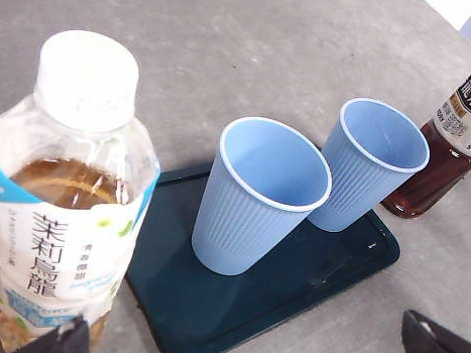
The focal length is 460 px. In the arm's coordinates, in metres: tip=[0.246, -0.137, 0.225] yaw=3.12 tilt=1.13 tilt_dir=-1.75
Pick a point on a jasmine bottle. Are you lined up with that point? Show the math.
Jasmine bottle: at (68, 196)
Where the gripper would land if it went straight down: below the picture
Gap right in the picture ≈ -0.060 m
Gap up in the picture ≈ 0.054 m
Picture right, in the arm's axes = (cos(yaw), sin(yaw)) = (cos(3.12), sin(3.12)) = (-1.000, 0.022)
Picture up, in the arm's axes = (-sin(yaw), cos(yaw)) = (-0.022, -1.000)
Move = gap right × picture right + gap up × picture up = -0.060 × (-1.000, 0.022) + 0.054 × (-0.022, -1.000) = (0.059, -0.055) m
Target = tip + move = (0.246, -0.137) + (0.059, -0.055) = (0.305, -0.192) m
Distance to move = √(0.059² + (-0.055)²) = 0.081 m
Lined up (within 0.02 m)? 0.081 ≥ 0.02, so no
